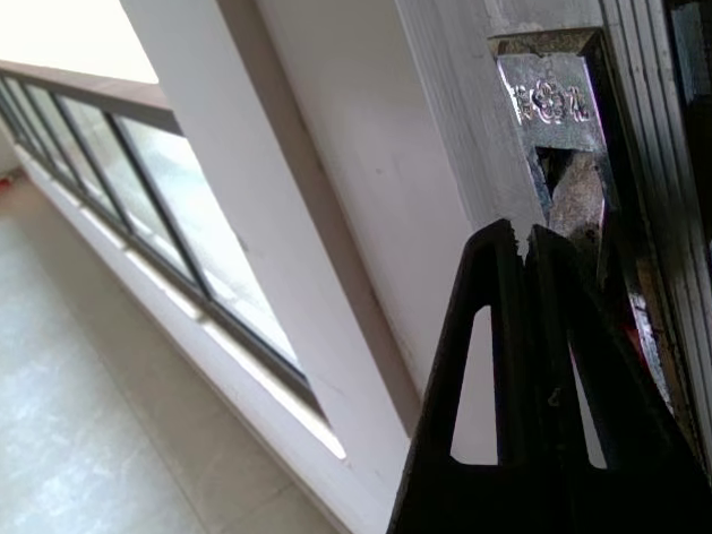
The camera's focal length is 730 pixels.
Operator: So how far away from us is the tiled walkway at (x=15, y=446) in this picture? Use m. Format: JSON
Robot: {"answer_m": 3.30}
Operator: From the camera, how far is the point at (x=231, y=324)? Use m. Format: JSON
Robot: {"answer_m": 2.22}
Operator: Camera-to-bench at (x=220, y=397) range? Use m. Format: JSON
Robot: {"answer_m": null}
